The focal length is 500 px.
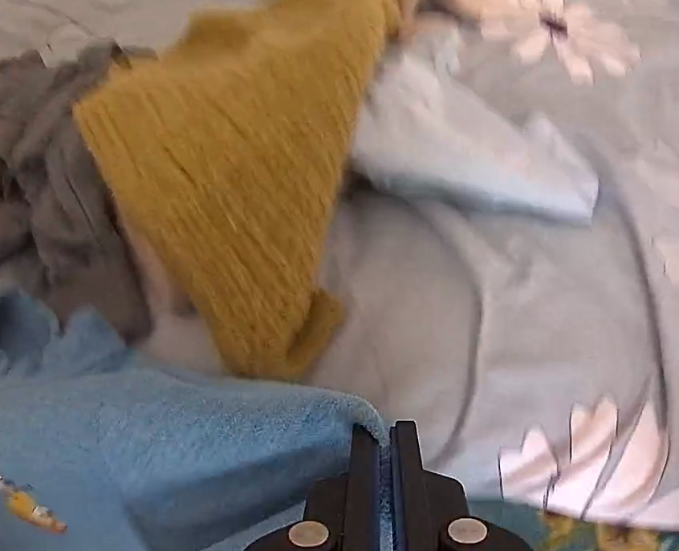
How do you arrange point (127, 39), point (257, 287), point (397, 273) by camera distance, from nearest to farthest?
point (257, 287) < point (397, 273) < point (127, 39)

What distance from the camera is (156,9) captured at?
0.628 meters

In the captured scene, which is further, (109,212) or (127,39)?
(127,39)

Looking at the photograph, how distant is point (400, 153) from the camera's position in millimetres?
263

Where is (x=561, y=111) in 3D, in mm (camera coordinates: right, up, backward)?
(178, 138, -357)

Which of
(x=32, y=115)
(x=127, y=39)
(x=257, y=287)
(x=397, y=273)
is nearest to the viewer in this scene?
(x=257, y=287)

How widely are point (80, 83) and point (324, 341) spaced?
320 mm

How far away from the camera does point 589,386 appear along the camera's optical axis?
0.214 meters

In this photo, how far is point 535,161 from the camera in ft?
0.882

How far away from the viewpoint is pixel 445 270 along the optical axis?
262 millimetres

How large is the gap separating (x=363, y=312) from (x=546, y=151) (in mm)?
152

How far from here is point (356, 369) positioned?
24.3cm

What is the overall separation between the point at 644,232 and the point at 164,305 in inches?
11.14

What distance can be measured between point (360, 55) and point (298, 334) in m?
0.154

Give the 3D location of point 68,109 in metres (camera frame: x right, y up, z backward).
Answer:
(-0.216, 0.134, -0.333)

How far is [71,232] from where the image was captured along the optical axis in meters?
0.275

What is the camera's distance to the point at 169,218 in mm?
229

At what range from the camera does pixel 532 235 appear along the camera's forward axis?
0.862 ft

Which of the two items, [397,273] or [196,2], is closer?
[397,273]

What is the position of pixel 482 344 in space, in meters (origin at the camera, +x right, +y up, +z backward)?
(0.071, -0.034, -0.234)

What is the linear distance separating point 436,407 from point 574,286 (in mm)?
99

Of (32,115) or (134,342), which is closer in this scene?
(134,342)

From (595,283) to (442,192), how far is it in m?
0.101
